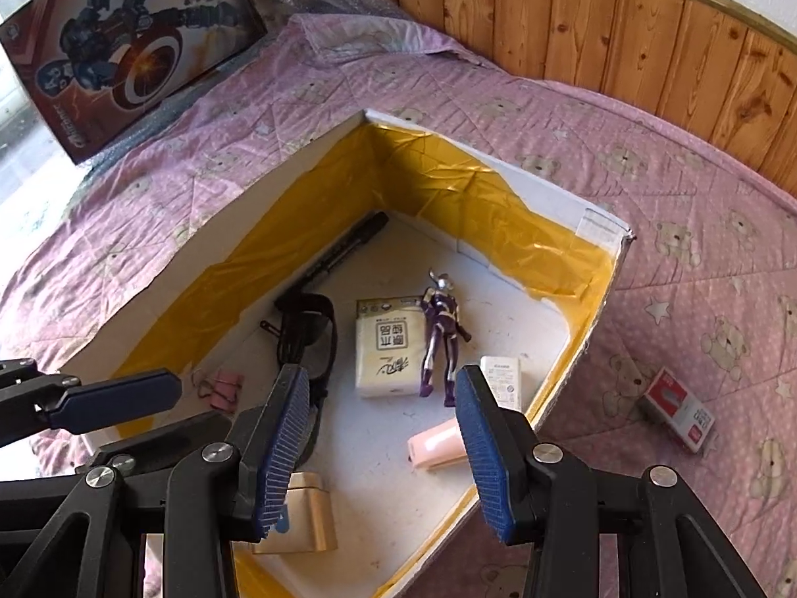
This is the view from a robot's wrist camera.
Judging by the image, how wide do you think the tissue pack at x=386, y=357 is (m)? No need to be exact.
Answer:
0.05 m.
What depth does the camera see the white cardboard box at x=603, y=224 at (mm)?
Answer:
225 mm.
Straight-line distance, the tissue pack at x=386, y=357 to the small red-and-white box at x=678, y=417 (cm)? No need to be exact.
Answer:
23 cm.
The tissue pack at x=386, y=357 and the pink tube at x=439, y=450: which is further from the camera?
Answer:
The tissue pack.
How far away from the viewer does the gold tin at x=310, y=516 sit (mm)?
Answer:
205 mm.
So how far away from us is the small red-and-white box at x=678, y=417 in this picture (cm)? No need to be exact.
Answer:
23 cm.
